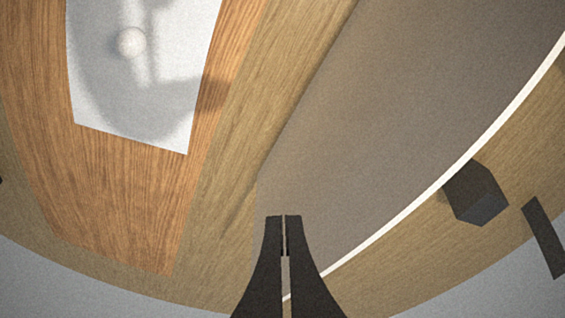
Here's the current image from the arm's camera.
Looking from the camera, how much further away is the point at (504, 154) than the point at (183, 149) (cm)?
100.0
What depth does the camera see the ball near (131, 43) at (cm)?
30.3
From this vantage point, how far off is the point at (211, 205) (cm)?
183.1
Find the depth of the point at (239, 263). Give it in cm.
250.0
